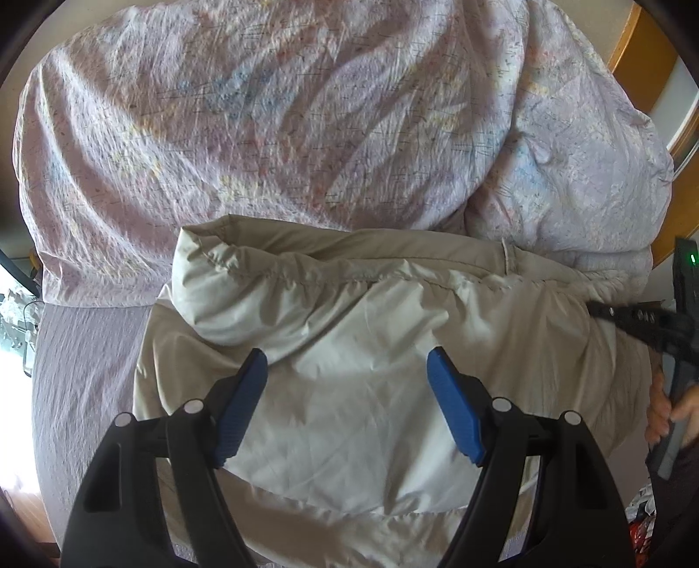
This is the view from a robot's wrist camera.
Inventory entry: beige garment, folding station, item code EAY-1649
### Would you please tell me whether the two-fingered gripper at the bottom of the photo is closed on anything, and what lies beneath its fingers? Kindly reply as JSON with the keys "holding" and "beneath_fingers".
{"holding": null, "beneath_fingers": "rumpled beige fabric"}

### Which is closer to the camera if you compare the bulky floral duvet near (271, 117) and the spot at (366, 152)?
The bulky floral duvet near (271, 117).

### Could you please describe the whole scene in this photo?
A rumpled beige piece of fabric, which looks like a garment, is spread out on a pale lilac surface that looks like a bed, with a bulky pink-and-lilac patterned cover bunched up behind it. A black gripper with two blue-padded fingers reaches in from the bottom. At the right, a person's hand is on a second black gripper-like device whose tip is at the beige fabric.

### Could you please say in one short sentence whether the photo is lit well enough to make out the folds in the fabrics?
Yes, the light is good enough to show the folds clearly.

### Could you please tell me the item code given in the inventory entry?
The item code is EAY-1649.

